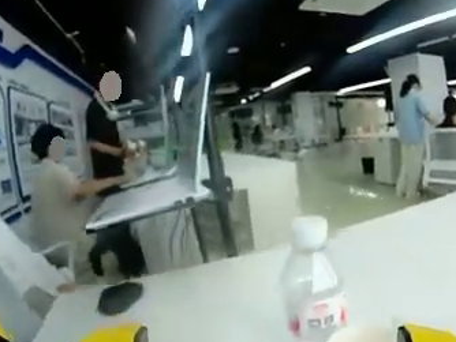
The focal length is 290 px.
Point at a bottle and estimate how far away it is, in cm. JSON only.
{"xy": [311, 286], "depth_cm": 23.8}
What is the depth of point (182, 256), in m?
1.879
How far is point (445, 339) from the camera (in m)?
0.088
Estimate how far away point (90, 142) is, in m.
2.160
